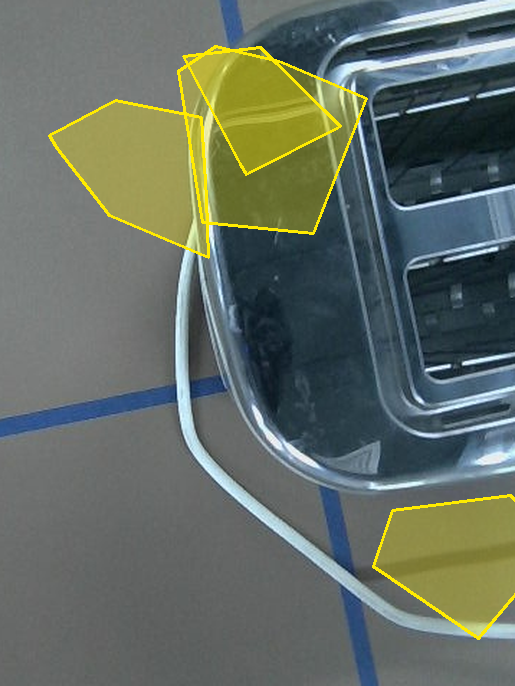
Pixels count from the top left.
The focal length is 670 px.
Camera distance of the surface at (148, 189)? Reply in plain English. Approximately 38.1 cm.
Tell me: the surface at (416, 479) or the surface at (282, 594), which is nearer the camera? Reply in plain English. the surface at (416, 479)
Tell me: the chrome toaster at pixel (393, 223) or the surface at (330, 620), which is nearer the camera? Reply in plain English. The chrome toaster at pixel (393, 223) is nearer the lens.
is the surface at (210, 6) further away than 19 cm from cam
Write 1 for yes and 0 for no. 1
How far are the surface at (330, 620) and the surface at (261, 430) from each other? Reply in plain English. I'd say 22.5 cm.
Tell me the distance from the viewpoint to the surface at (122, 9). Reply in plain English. The depth is 38.4 cm.
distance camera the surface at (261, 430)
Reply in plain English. Approximately 20.3 cm.
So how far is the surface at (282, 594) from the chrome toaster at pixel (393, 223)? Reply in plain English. Straight line: 25.2 cm.
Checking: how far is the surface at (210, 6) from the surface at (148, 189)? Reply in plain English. Straight line: 11.3 cm.
